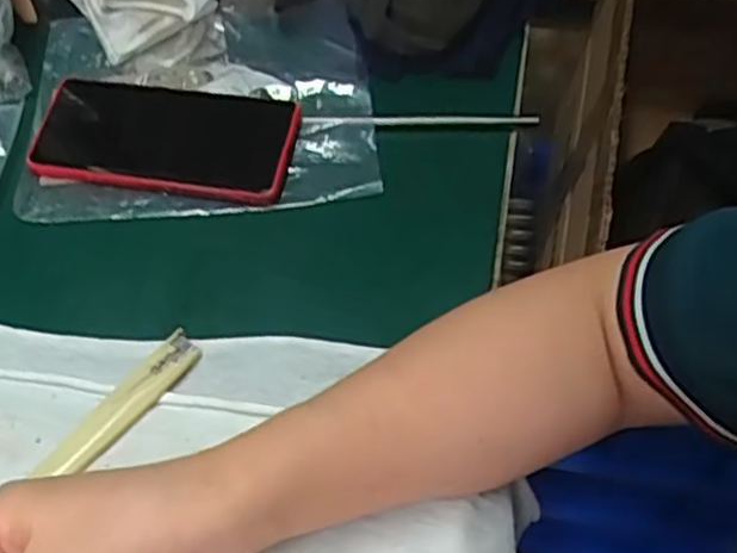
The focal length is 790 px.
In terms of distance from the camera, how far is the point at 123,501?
27.0 cm

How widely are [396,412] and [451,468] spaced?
36mm

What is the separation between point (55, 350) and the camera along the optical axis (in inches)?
15.73

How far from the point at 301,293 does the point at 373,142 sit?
0.344 feet

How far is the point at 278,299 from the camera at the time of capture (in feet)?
1.69

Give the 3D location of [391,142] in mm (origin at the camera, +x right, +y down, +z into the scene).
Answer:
(11, -83, 518)

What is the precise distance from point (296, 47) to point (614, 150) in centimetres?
22.8

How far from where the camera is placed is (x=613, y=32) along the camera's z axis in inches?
24.81

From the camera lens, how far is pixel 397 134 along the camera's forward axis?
20.41 inches

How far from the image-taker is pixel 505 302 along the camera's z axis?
0.36m

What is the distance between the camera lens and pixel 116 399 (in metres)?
0.38

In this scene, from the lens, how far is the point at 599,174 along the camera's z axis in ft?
1.88

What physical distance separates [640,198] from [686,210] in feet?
0.15

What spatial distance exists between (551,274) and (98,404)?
22.5 centimetres

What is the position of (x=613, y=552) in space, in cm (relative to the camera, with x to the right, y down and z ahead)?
(25.1, 29.3, 85.7)

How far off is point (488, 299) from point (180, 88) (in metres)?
0.28

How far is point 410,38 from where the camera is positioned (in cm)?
54.0

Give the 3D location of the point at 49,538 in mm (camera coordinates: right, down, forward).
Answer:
(-112, 92, 258)
